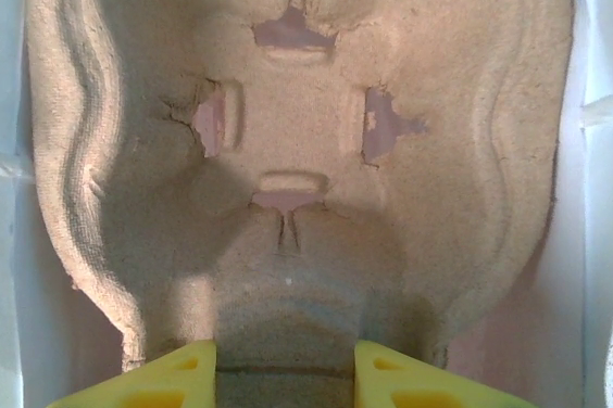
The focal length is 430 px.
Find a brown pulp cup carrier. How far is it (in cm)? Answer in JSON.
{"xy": [289, 158], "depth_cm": 11.9}
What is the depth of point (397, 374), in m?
0.074
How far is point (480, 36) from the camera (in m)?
0.090
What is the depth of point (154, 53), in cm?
9.8
